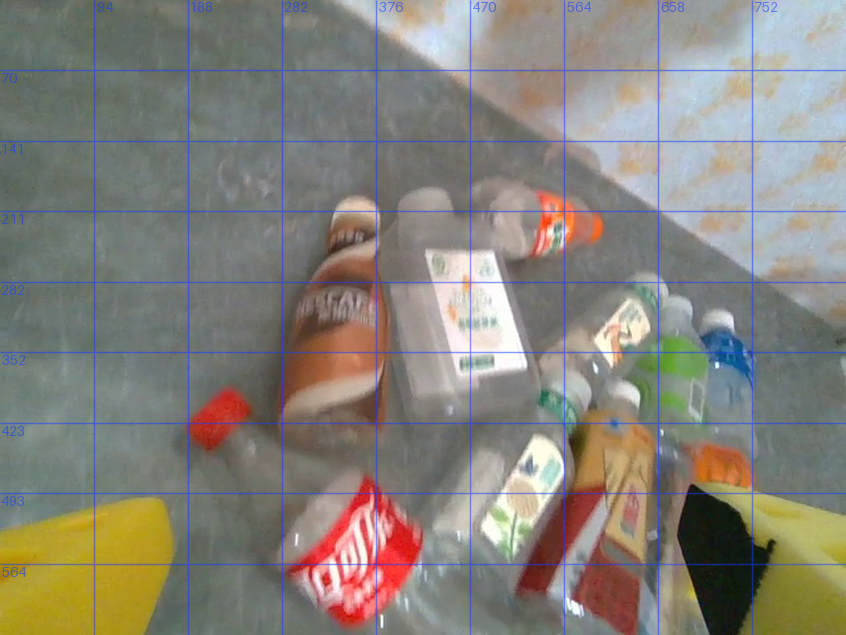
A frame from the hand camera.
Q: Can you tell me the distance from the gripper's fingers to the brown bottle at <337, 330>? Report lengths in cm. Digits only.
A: 19.5
